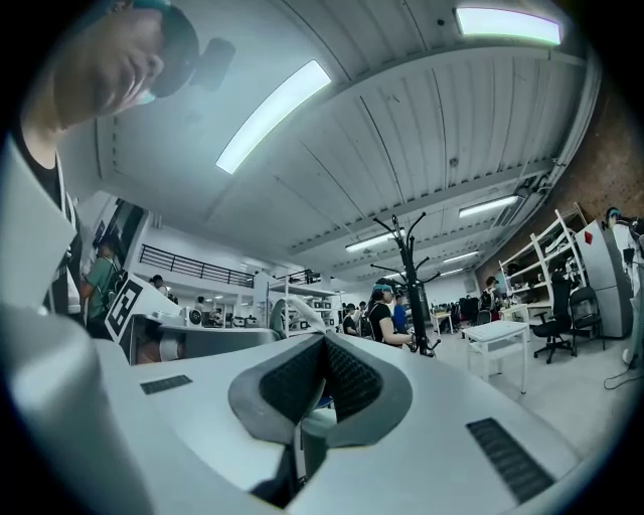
farther from lens, the surface at (281, 239) or the surface at (437, 288): the surface at (437, 288)
depth to the surface at (295, 122): 106 cm
viewer distance to the surface at (361, 205): 242 cm
the surface at (304, 193) observed depth: 212 cm
estimated depth of the surface at (366, 197): 225 cm
the surface at (433, 210) depth estimate: 224 cm
straight-line distance the surface at (304, 193) to the surface at (281, 239): 151 cm
